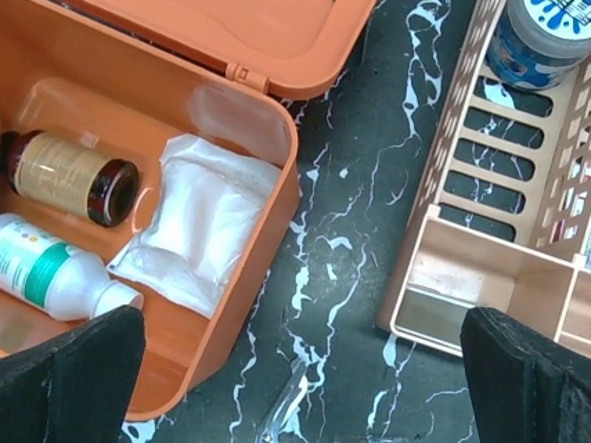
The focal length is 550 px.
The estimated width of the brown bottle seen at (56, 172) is 4 centimetres.
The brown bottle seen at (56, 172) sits 32 centimetres from the camera.
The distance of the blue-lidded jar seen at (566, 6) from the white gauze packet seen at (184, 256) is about 27 centimetres.
